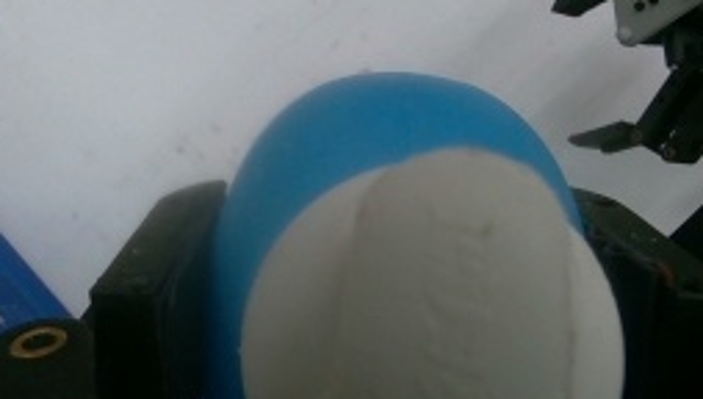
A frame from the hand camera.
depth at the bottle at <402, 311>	5.9 cm
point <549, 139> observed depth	46.1 cm
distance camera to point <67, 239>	44.6 cm
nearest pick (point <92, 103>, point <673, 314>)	Point <673, 314>
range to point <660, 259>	8.0 cm
